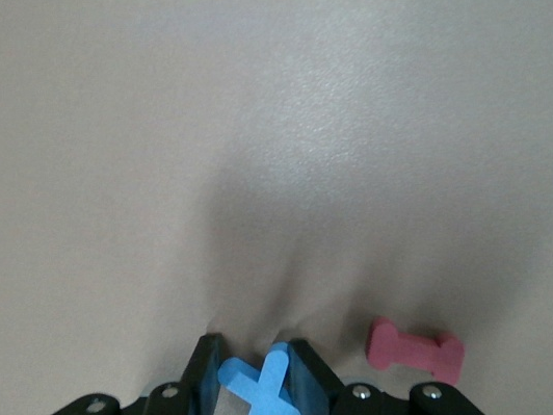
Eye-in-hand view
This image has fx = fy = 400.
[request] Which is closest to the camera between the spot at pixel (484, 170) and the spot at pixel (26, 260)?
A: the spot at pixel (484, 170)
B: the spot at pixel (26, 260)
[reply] A
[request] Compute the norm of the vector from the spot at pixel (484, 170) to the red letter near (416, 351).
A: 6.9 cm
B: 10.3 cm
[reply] A
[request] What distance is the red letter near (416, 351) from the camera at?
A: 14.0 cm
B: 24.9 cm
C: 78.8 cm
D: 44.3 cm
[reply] A
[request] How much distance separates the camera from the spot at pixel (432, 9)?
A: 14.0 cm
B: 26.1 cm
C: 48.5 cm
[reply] A
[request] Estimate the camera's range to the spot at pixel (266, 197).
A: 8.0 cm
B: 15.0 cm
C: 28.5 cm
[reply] B
